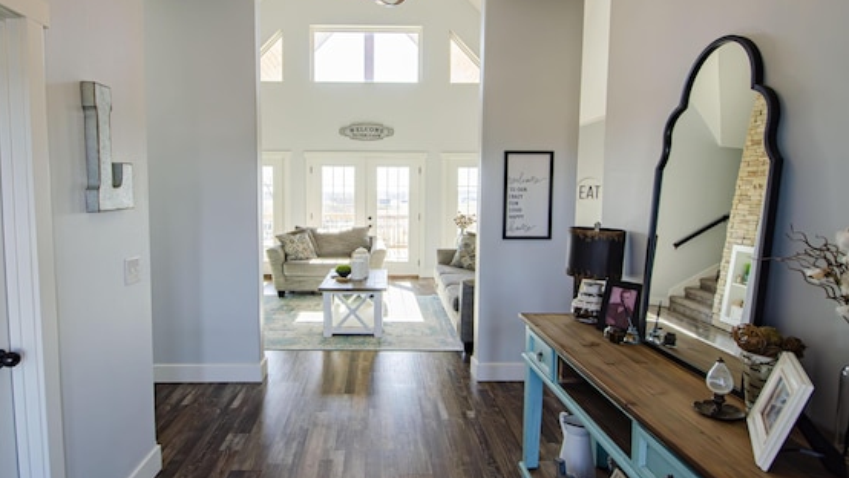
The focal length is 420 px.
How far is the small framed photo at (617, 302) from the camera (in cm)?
181.7
